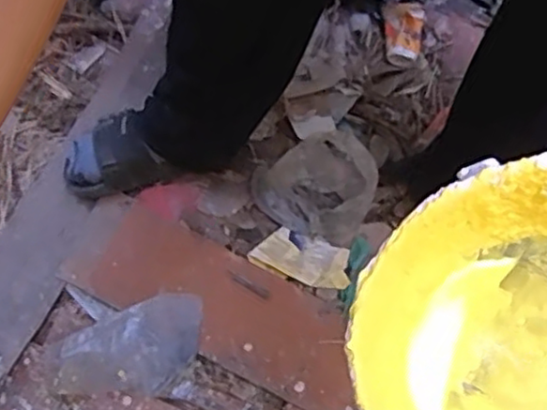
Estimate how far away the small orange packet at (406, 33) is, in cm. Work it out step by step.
Endpoints: (396, 3), (396, 64)
Physical size ≈ 9.8 cm
Size in pixels = 64 − 3 = 61 px
Focal length ≈ 680 px
Distance = focal length × physical size / size in pixels = 680 × 9.8 / 61 = 109.2 cm
